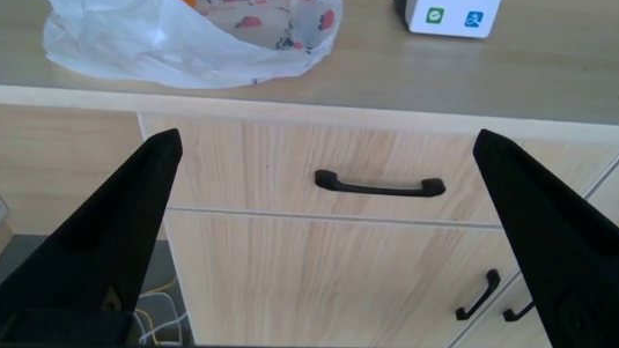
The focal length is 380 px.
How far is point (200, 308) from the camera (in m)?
0.574
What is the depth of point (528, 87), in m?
0.376
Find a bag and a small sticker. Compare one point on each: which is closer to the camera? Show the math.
Bag: pixel (124, 32), depth ≈ 24.9 cm
Small sticker: pixel (435, 14), depth ≈ 42.6 cm
Depths: 24.9 < 42.6
Closer to the camera: bag
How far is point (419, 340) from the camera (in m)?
0.648
